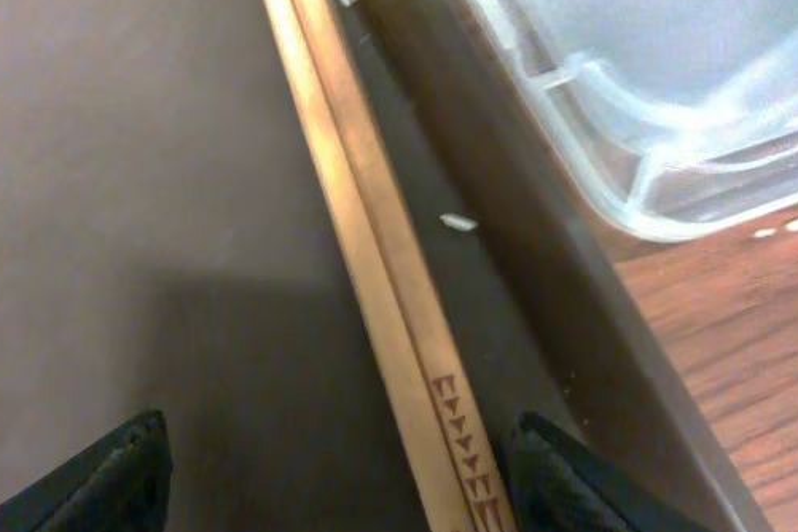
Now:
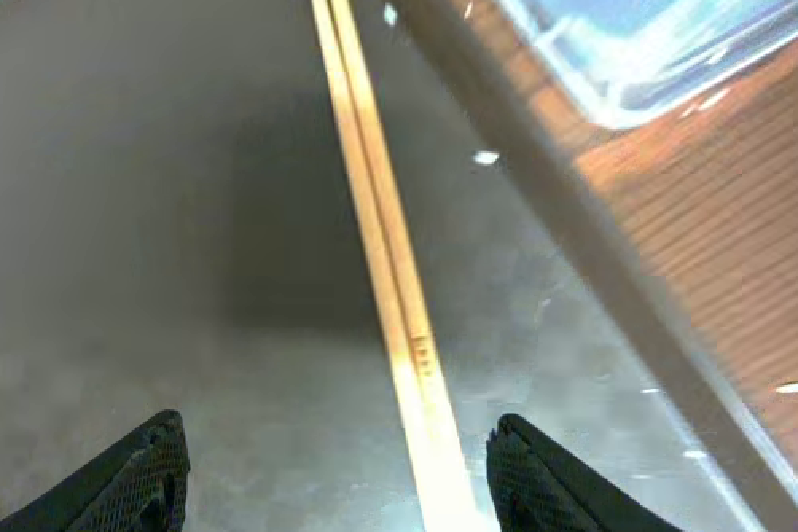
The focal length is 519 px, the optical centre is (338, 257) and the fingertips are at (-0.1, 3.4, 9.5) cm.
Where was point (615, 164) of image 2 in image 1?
[645, 294]
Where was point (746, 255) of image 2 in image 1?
out of view
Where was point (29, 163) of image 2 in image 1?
out of view
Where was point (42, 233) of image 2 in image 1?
out of view
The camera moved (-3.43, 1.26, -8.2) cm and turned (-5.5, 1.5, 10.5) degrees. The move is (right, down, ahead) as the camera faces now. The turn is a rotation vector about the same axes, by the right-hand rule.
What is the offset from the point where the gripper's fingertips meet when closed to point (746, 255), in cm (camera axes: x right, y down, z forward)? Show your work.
Match in image 1: out of view, so can't triangulate
Depth: about 17.2 cm
Right of the camera: about 13.7 cm
Down from the camera: about -0.1 cm
Offset = (right, down, depth) - fingertips = (13.7, -0.1, 17.2) - (-0.1, 3.4, 9.5) = (13.8, -3.5, 7.7) cm
Between the fingers? no
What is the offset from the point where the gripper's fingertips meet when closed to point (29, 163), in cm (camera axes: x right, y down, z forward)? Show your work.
Match in image 1: out of view, so can't triangulate
Depth: about 19.8 cm
Right of the camera = (x - centre x) * depth / focal length = (29 - 338) * 19.8 / 519 = -11.8 cm
Down from the camera = (y - centre y) * depth / focal length = (163 - 257) * 19.8 / 519 = -3.6 cm
Offset = (right, down, depth) - fingertips = (-11.8, -3.6, 19.8) - (-0.1, 3.4, 9.5) = (-11.7, -7.0, 10.3) cm
Between the fingers? no
